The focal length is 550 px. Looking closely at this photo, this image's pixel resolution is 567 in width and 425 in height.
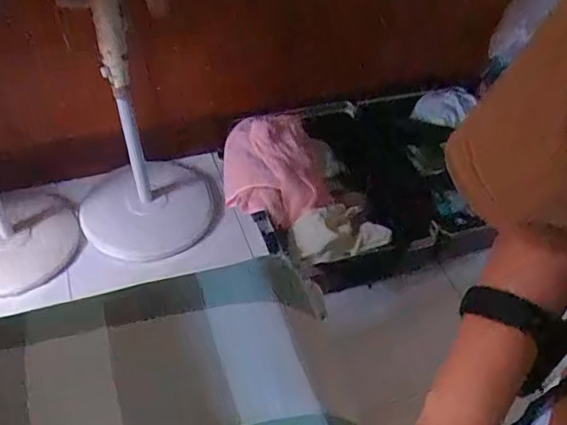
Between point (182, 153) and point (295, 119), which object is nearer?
point (295, 119)

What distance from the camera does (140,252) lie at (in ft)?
5.400

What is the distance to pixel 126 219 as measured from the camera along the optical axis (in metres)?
1.673

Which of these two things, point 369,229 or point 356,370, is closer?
point 356,370

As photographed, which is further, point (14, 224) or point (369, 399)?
point (14, 224)

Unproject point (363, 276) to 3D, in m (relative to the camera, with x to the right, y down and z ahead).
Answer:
(0.209, 0.167, 1.427)

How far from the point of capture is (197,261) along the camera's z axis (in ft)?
5.137

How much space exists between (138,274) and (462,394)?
139.6cm

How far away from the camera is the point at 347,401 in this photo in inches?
48.85

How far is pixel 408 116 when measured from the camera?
71.74 inches

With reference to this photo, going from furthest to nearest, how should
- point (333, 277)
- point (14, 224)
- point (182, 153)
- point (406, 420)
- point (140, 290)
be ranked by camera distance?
point (182, 153) > point (14, 224) > point (333, 277) > point (406, 420) > point (140, 290)

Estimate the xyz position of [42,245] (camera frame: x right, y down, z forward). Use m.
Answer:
(-0.691, 0.095, 1.580)

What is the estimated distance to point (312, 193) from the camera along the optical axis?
5.137ft

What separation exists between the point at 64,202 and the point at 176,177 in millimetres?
355

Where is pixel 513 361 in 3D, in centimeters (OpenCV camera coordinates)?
(16.5, 10.7, 39.3)

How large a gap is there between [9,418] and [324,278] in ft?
2.618

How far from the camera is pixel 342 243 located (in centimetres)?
147.8

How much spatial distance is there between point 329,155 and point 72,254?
2.645 ft

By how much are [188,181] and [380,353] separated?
2.694ft

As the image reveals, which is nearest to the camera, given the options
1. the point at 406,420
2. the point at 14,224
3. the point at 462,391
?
the point at 462,391

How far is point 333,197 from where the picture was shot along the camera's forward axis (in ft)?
5.348

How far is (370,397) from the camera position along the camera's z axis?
1248 mm

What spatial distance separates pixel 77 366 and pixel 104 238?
31.96 inches
